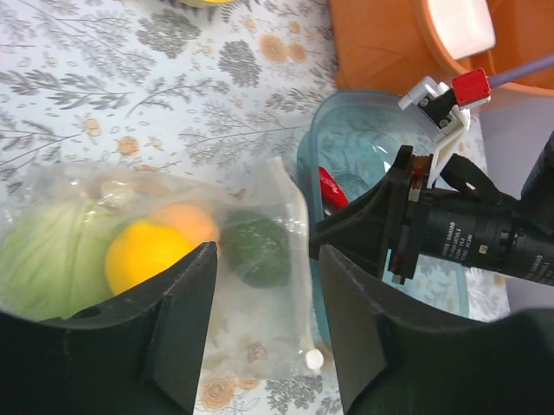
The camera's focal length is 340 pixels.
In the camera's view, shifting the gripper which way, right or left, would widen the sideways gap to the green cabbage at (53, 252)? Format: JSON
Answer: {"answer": "right"}
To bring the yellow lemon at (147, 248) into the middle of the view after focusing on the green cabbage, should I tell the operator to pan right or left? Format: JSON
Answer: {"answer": "right"}
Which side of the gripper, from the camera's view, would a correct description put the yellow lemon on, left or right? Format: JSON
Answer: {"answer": "left"}
